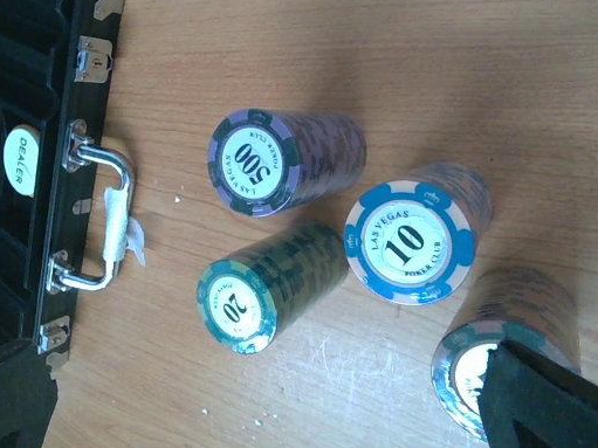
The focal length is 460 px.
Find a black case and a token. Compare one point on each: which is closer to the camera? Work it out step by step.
Black case: pixel (2, 253), depth ≈ 37.2 cm
Token: pixel (416, 227), depth ≈ 14.0 cm
Depths: 14.0 < 37.2
Closer: token
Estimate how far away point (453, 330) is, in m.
0.139
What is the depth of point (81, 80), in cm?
27.6
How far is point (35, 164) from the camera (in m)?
0.316
